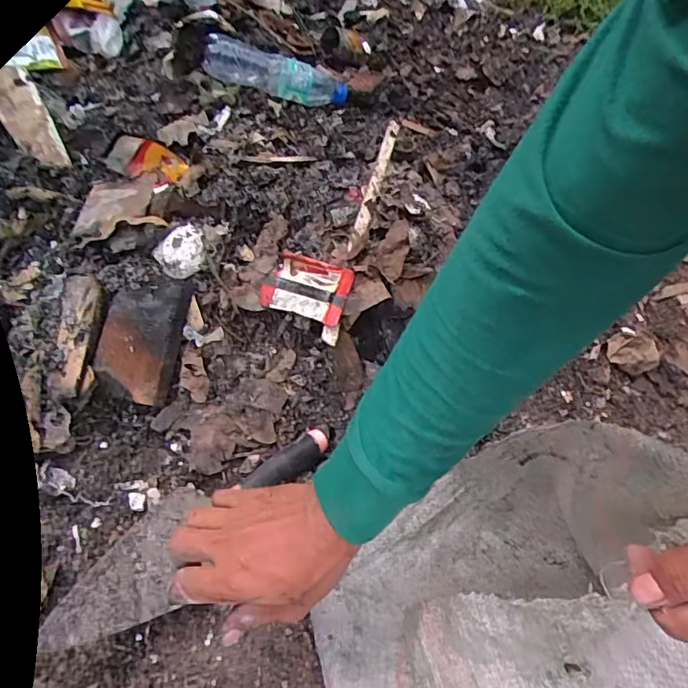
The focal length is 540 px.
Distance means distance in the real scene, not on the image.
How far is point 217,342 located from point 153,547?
241 millimetres

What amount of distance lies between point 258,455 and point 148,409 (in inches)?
5.65

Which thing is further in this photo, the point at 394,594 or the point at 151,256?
the point at 151,256

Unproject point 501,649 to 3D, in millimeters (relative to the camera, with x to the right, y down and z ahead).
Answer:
(127, 245, 433)

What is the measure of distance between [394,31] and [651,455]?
1.118m

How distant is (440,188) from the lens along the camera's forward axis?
2.931ft

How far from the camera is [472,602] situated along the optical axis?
42.6cm

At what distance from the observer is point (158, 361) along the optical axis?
0.653 m

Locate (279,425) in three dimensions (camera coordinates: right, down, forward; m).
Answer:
(-0.076, 0.096, 0.637)

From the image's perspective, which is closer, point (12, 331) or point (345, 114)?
point (12, 331)

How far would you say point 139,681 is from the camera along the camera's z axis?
513mm

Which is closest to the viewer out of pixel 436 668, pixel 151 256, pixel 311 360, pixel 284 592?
pixel 284 592

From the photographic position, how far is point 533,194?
0.272 meters

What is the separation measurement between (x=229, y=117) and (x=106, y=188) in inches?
9.36

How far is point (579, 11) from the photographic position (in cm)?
144.7

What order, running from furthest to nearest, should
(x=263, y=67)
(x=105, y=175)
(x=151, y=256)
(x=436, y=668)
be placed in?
(x=263, y=67), (x=105, y=175), (x=151, y=256), (x=436, y=668)

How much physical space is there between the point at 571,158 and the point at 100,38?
0.942m

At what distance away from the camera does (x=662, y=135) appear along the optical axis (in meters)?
0.224

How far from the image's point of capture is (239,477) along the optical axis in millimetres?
617

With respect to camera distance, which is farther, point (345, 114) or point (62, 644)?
point (345, 114)

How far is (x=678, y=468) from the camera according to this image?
1.276 feet

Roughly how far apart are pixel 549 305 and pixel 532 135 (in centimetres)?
8.9

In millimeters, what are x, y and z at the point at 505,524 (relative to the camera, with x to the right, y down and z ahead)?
(172, 192, 573)
